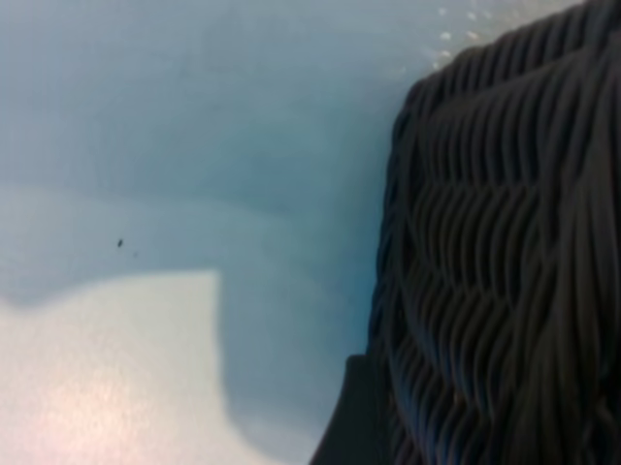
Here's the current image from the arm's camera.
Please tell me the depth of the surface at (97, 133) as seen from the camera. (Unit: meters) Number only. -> 0.142
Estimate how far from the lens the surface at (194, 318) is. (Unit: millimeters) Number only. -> 168
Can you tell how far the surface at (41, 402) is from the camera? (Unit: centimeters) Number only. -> 15.0
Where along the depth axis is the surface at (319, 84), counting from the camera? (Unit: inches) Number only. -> 6.8
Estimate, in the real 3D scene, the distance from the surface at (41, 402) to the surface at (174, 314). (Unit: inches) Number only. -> 1.8
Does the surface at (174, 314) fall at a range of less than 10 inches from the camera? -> Yes
